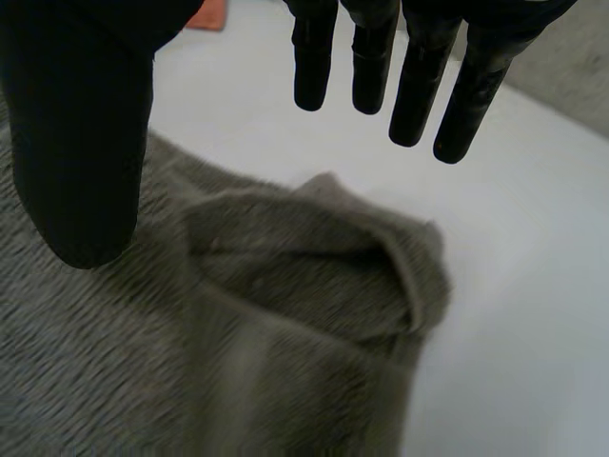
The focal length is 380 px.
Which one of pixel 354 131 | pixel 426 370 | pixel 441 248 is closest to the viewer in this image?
pixel 426 370

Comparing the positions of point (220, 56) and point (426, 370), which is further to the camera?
point (220, 56)

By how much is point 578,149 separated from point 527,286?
0.970ft

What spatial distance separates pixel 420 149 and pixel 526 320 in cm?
19.1

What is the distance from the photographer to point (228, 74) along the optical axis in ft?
1.32

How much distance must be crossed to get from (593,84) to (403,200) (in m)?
0.40

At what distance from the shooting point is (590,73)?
0.50 metres

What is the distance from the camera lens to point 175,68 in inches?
15.30

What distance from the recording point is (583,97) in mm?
511

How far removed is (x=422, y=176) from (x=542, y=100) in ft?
1.14

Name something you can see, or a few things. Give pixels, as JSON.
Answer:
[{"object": "crumpled towel", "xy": [285, 334]}]

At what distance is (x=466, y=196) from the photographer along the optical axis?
13.26 inches

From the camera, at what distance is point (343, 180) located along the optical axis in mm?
315

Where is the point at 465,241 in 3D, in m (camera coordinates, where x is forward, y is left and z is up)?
(0.294, -0.129, -0.013)

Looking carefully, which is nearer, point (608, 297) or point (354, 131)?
point (608, 297)

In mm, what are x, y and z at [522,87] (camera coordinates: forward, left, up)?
(558, -333, 208)

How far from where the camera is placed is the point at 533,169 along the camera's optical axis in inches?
15.66

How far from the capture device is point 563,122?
20.30 inches
